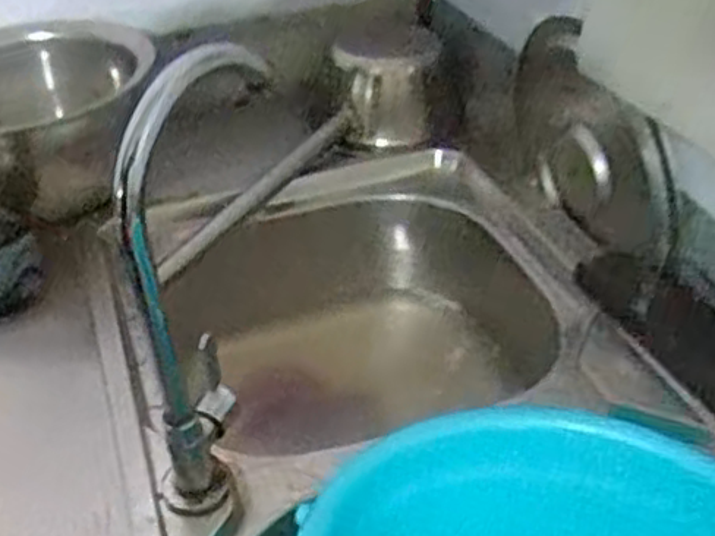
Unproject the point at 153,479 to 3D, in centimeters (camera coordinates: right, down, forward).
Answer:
(-14.4, 14.9, 62.9)

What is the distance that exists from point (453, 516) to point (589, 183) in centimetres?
35.8

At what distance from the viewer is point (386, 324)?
3.266 feet

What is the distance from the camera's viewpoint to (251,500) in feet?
2.123

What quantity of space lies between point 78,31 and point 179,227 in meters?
0.273

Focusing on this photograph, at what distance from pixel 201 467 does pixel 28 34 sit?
0.615 meters

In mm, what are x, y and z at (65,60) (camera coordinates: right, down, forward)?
(-332, -236, 1005)

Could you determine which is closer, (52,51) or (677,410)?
(677,410)

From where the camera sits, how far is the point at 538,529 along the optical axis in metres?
0.624

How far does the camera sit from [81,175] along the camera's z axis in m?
0.895

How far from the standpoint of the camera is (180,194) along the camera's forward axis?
951 mm

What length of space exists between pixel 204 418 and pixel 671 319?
39.9cm

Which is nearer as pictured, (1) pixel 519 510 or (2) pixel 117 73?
(1) pixel 519 510

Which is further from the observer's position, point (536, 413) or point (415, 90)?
point (415, 90)

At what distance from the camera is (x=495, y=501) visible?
0.622 metres

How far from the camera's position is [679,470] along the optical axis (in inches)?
22.36

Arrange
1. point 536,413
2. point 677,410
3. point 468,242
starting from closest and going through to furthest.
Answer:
point 536,413 → point 677,410 → point 468,242

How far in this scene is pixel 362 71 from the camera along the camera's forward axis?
101.7cm

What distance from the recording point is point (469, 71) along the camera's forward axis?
988 mm

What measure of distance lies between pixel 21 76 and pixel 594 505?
76.4cm

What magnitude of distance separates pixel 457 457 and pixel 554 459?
61 mm

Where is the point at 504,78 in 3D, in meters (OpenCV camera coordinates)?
(0.152, -0.198, 0.961)

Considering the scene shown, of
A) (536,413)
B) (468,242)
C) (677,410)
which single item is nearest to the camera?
(536,413)
